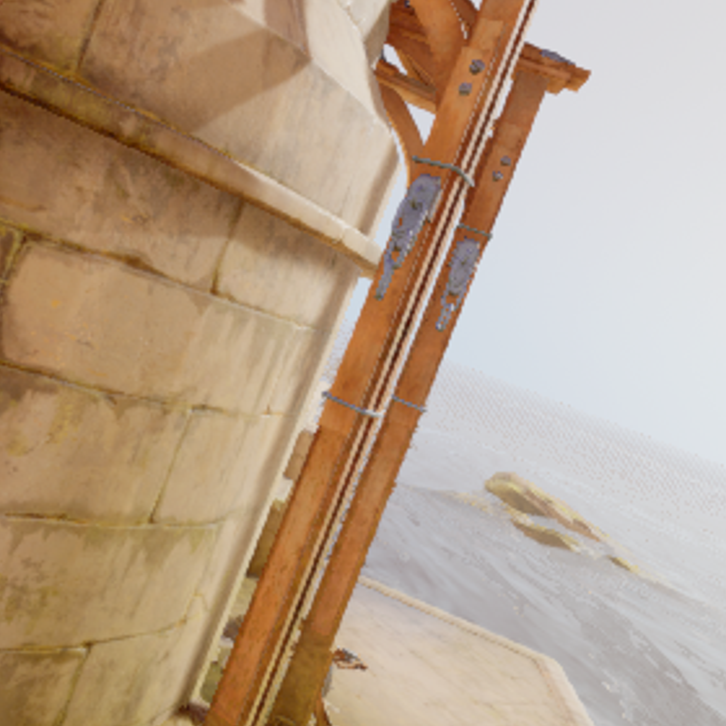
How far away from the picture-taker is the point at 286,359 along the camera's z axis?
4693 millimetres

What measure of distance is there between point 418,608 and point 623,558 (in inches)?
979

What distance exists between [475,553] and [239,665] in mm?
23547

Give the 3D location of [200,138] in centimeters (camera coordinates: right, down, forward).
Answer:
(-72, -100, 353)

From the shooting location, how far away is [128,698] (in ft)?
14.7

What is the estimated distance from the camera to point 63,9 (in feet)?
9.74

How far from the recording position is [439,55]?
4.16 meters

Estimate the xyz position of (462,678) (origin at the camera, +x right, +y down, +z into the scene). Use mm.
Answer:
(895, 3034, 8789)

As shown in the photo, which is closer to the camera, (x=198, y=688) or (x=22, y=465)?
(x=22, y=465)

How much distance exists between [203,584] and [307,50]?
2.99 metres

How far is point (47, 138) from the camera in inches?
121

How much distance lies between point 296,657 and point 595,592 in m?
23.2

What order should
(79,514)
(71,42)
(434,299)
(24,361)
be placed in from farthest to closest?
(434,299) > (79,514) > (24,361) > (71,42)

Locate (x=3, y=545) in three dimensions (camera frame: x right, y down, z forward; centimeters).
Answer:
(-155, 77, 346)

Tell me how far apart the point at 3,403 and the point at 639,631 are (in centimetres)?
2546

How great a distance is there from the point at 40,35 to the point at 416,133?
180 inches

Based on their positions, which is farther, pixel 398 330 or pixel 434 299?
pixel 434 299

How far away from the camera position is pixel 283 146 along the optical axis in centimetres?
392

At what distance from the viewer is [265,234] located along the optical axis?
4046mm

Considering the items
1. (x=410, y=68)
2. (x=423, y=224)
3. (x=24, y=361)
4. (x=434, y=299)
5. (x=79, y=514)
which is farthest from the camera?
(x=410, y=68)

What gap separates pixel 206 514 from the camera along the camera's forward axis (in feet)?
14.7

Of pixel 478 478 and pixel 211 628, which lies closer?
pixel 211 628

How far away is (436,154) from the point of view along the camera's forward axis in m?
3.98
